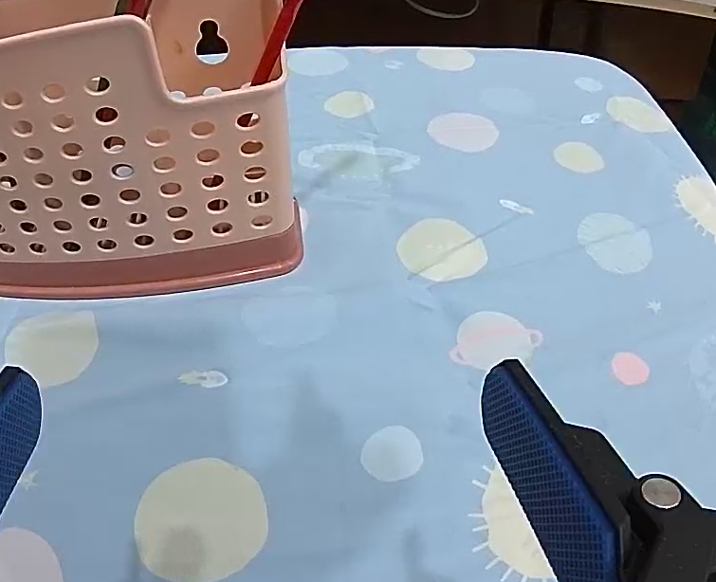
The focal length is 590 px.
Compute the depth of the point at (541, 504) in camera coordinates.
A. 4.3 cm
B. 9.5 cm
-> B. 9.5 cm
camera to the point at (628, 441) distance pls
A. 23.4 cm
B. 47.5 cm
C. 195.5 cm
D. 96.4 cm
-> A. 23.4 cm
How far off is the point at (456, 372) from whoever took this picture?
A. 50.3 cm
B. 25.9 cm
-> B. 25.9 cm
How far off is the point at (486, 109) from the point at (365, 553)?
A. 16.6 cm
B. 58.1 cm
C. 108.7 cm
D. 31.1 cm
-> D. 31.1 cm
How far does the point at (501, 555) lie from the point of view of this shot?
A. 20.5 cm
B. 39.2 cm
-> A. 20.5 cm
